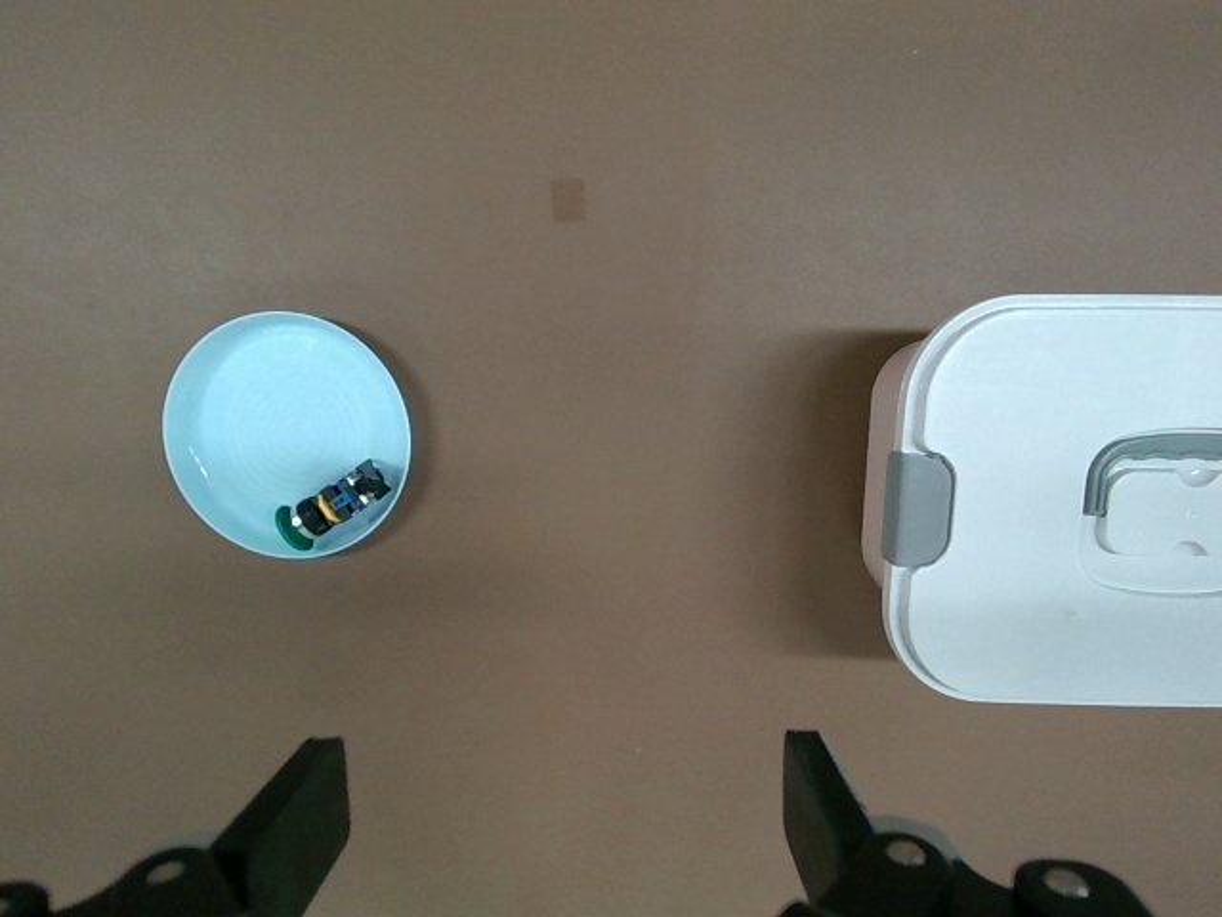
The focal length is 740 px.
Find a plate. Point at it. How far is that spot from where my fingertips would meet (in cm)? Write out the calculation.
Where the fingertips would meet: at (570, 746), depth ≈ 16.4 cm
Plate: at (281, 402), depth ≈ 56.0 cm
Ahead = object depth - fingertip depth = 56.0 - 16.4 = 39.6 cm
Right of the fingertips ≈ -24.4 cm
Down from the fingertips ≈ -11.1 cm
Total distance = √(ahead² + right² + down²) = √(39.6² + (-24.4)² + (-11.1)²) = 47.8 cm
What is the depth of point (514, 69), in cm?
52.1
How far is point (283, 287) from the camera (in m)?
0.548
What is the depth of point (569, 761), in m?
0.611
